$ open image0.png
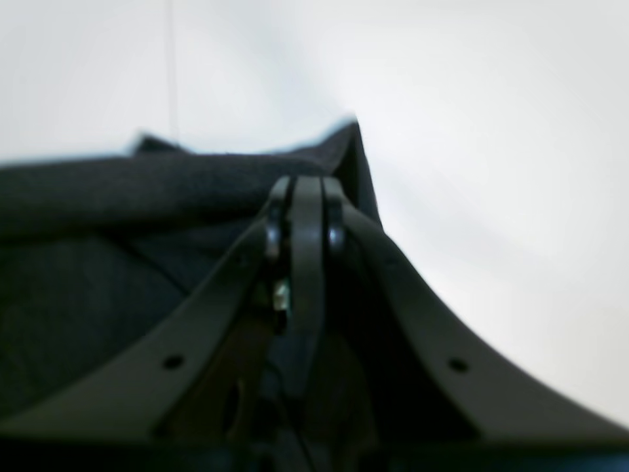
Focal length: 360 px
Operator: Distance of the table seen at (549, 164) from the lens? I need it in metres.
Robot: 0.188
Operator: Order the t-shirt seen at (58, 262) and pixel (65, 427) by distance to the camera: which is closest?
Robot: pixel (65, 427)
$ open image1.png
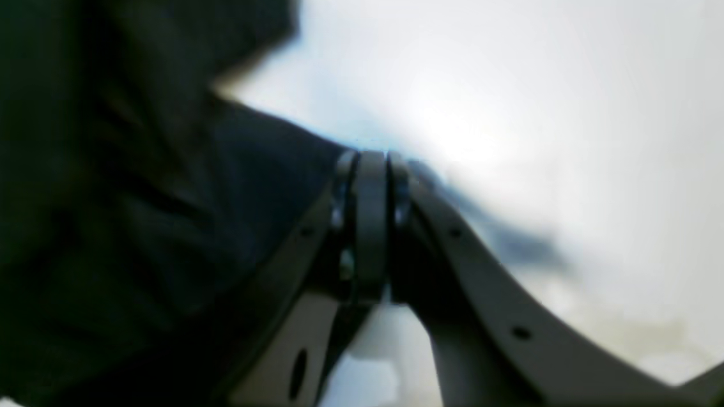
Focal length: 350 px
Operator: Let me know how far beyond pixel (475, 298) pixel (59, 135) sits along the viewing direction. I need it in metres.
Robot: 0.071
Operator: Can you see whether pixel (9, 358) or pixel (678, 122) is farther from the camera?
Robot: pixel (9, 358)
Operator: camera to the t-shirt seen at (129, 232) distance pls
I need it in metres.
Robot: 0.141
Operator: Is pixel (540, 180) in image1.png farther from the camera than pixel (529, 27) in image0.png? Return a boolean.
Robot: false
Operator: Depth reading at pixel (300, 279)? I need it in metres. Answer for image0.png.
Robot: 0.094
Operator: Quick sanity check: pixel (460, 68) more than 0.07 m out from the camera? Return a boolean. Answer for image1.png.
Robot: true
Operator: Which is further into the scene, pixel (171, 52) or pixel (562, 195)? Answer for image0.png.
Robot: pixel (171, 52)
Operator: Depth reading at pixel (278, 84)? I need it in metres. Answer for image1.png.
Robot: 0.134
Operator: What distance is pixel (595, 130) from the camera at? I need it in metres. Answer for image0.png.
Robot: 0.187
